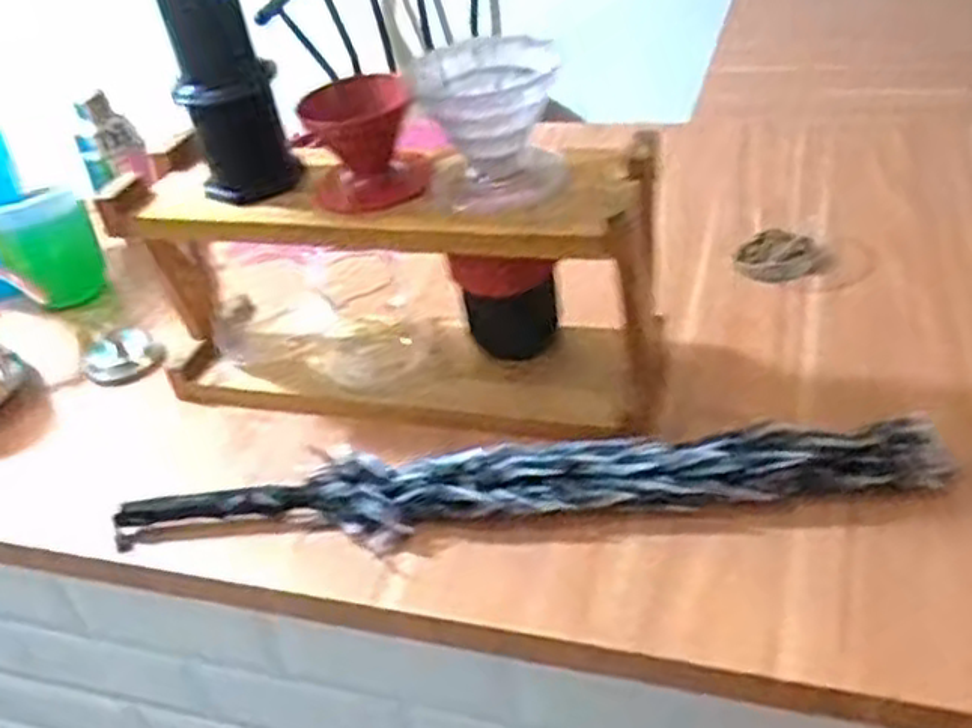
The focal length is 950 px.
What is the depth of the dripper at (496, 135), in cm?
71.9
